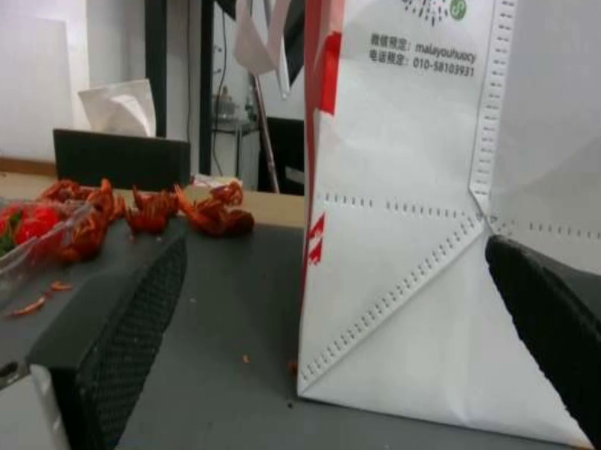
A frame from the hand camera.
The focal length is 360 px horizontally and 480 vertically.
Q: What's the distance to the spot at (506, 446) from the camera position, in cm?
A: 19.9 cm or so.
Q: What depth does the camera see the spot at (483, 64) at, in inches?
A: Estimated at 6.9 in.
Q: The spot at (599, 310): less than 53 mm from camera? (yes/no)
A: no
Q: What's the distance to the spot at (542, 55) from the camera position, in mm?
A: Looks like 171 mm.
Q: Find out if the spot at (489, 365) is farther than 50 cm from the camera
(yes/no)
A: no
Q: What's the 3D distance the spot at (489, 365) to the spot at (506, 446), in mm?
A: Approximately 39 mm.
